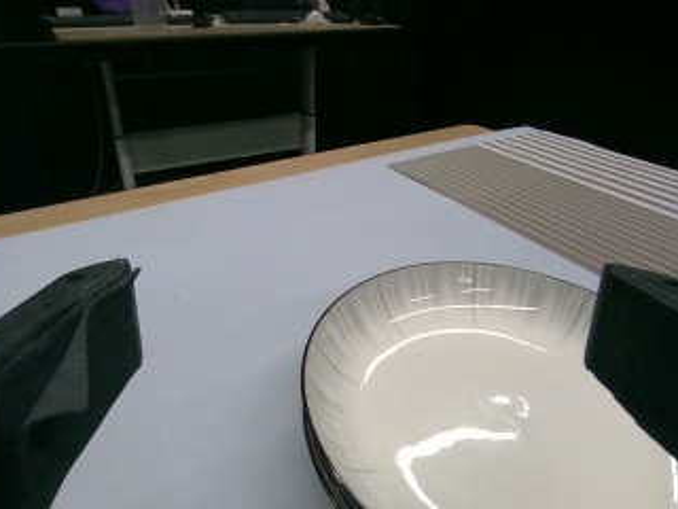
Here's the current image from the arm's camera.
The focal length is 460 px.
Would you say pixel (433, 121) or the plates located at (492, 391) is farther from the camera?
Answer: Pixel (433, 121).
I need the actual distance from pixel (331, 107) to the plates located at (492, 391), not the on-screen one.
Answer: About 184.0 centimetres.
Estimate depth: pixel (242, 323).
Answer: About 29.4 centimetres.
Is distance camera to pixel (215, 141) smaller than 110 centimetres? Return a boolean.
Answer: False
camera to pixel (331, 107) distance pls
Answer: About 194.4 centimetres.
